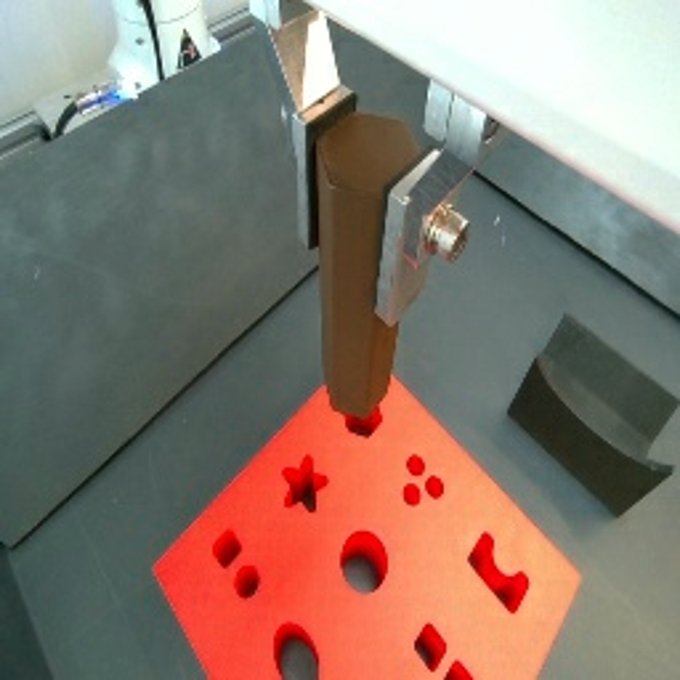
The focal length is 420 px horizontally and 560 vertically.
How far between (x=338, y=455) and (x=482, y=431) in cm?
16.1

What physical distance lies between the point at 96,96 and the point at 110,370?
0.392m

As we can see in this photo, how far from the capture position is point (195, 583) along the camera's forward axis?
0.999ft

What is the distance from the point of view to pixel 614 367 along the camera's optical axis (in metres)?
0.425

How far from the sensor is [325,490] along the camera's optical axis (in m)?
0.339

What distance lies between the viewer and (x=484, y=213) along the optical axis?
57.4cm

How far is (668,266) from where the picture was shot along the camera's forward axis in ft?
1.599

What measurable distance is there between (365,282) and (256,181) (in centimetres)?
35.7

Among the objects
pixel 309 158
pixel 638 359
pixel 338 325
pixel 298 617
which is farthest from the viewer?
pixel 638 359

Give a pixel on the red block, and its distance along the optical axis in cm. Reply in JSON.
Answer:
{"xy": [266, 521], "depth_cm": 32.6}

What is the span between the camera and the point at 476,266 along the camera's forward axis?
1.730ft

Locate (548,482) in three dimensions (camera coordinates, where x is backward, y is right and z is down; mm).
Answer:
(-397, 208, 100)

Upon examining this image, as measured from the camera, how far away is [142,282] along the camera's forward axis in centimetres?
40.3

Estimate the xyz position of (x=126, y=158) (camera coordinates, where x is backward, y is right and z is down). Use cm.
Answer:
(-39.0, -19.4, -13.1)

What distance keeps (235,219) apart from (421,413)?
25.1cm

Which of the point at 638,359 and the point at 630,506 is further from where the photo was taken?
the point at 638,359

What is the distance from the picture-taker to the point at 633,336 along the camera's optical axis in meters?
0.481

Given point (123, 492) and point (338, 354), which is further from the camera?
point (123, 492)
